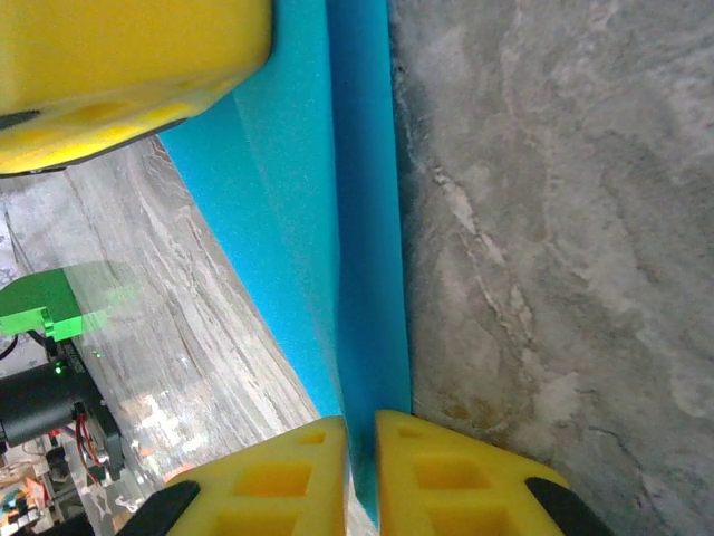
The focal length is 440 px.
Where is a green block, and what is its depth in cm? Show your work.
Pixel: (39, 307)
Edges: (40, 273), (40, 328)
Span in the image = 328 - 273 = 55 px
Real span ≈ 4.4 cm
Depth = focal length × real span / span in the image = 440 × 4.4 / 55 = 35.2 cm
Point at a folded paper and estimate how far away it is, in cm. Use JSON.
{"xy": [346, 223], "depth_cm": 8.0}
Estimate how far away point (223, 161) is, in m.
0.110
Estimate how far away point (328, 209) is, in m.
0.081
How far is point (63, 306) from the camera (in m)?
0.337
